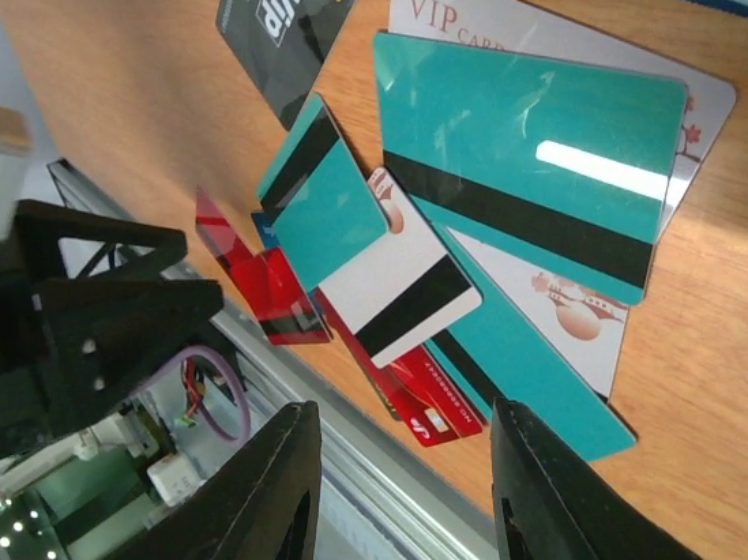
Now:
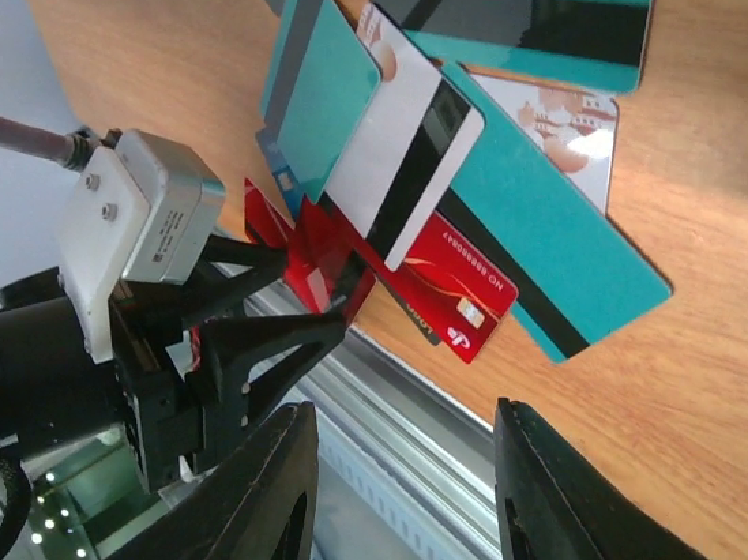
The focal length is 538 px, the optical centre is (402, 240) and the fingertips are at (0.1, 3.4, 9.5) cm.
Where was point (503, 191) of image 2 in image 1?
[499, 347]
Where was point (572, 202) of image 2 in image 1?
[563, 372]
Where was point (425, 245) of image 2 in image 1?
[409, 363]
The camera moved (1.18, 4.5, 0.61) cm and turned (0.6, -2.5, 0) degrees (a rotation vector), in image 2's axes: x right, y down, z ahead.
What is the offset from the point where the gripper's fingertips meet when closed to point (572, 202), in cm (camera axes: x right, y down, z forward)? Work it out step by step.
Match in image 1: (563, 372)
Lens distortion: small
Corrected for the turn = (563, 372) rotated by (-0.6, 2.5, 0) degrees = (589, 380)
Disparity in y = 380 - 202 = 178 px
Pixels from centre = 380 - 240 = 140 px
Depth = (focal length * move down - pixels from centre * move ahead) / disparity = (538 * 4.5 - 140 * 0.61) / 178 = (2421 - 85.4) / 178 = 2335.6 / 178 = 13.1 cm
Right of the camera = (x - centre x) * depth / focal length = (572 - 402) * 13.1 / 538 = 4.1 cm
Down from the camera = (y - centre y) * depth / focal length = (202 - 240) * 13.1 / 538 = -0.9 cm
From the fingertips = (right, down, depth) - fingertips = (4.1, -0.9, 13.1) - (0.1, 3.4, 9.5) = (4.0, -4.3, 3.6) cm
Would closing now pinch that exact spot? no
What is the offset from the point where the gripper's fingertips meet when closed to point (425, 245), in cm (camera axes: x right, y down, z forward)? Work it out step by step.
Match in image 1: (409, 363)
Lens distortion: small
Corrected for the turn = (409, 363) rotated by (-0.6, 2.5, 0) degrees = (433, 369)
Disparity in y = 369 - 245 = 124 px
Pixels from centre = 369 - 240 = 129 px
Depth = (focal length * move down - pixels from centre * move ahead) / disparity = (538 * 4.5 - 129 * 0.61) / 124 = (2421 - 78.69) / 124 = 2342.31 / 124 = 18.9 cm
Right of the camera = (x - centre x) * depth / focal length = (425 - 402) * 18.9 / 538 = 0.8 cm
Down from the camera = (y - centre y) * depth / focal length = (245 - 240) * 18.9 / 538 = 0.2 cm
From the fingertips = (right, down, depth) - fingertips = (0.8, 0.2, 18.9) - (0.1, 3.4, 9.5) = (0.7, -3.2, 9.4) cm
Would closing now pinch that exact spot? no
